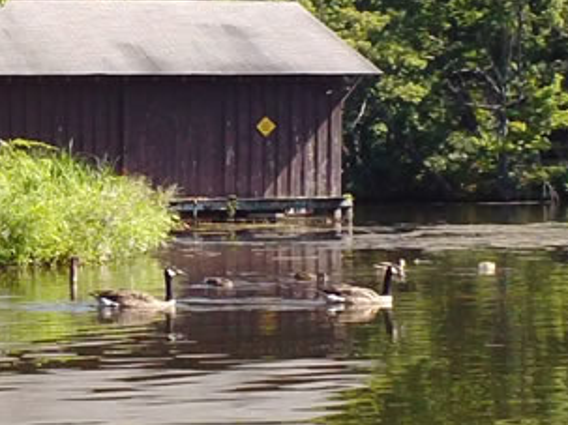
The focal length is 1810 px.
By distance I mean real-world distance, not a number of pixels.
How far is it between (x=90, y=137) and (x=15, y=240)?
14.8 meters

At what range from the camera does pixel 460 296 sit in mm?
20129

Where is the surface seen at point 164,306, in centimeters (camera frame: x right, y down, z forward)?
(-117, 92, 1770)

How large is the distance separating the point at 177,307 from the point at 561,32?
1322 inches

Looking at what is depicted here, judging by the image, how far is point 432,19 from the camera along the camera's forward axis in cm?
5150

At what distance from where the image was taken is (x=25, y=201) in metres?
24.7

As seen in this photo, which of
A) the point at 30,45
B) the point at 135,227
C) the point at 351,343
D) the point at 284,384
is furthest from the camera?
the point at 30,45

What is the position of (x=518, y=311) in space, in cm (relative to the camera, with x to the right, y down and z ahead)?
(229, 98, 1834)

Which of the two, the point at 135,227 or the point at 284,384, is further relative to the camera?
the point at 135,227

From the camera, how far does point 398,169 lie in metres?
52.1

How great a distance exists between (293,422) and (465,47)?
1650 inches

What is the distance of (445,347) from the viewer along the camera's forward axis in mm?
15249

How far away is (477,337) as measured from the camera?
16.0m

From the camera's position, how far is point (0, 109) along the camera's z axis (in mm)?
38363

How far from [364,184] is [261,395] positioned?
40.5 metres

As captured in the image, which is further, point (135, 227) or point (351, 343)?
point (135, 227)

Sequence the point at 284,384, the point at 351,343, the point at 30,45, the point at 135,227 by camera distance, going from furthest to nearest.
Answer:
1. the point at 30,45
2. the point at 135,227
3. the point at 351,343
4. the point at 284,384

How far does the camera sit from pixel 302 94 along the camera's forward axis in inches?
1567

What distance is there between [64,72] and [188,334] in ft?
73.8

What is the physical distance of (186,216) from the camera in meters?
38.7

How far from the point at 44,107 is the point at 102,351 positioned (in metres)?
24.5

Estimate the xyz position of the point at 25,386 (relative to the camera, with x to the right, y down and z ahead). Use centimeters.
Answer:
(-179, 122, 1247)
